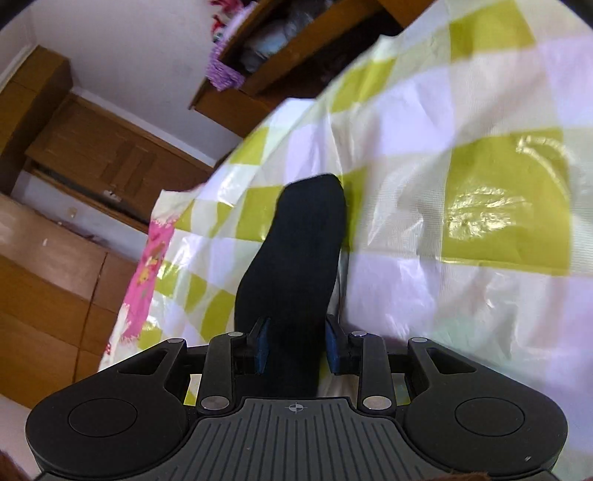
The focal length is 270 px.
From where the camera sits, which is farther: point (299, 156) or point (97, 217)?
point (97, 217)

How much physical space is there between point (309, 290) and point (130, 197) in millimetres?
2491

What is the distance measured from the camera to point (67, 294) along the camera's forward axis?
1.507 metres

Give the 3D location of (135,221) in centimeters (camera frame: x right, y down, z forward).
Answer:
(-155.8, -31.6, 228.0)

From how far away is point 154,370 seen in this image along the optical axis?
6.9 cm

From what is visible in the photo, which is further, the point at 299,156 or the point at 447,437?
the point at 299,156

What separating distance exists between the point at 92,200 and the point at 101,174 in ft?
0.971

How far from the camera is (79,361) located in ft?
5.064

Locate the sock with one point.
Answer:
(297, 259)

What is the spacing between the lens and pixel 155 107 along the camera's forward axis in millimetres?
1924

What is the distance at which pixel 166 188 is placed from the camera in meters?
2.316

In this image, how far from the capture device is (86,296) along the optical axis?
5.276 ft

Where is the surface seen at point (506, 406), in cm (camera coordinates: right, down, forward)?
(4.9, 3.6, 4.4)

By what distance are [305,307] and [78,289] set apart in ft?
7.210

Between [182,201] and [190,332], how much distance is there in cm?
63.3

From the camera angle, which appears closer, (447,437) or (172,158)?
(447,437)

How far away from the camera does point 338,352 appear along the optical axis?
9.0 cm

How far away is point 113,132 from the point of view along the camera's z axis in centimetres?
200.7
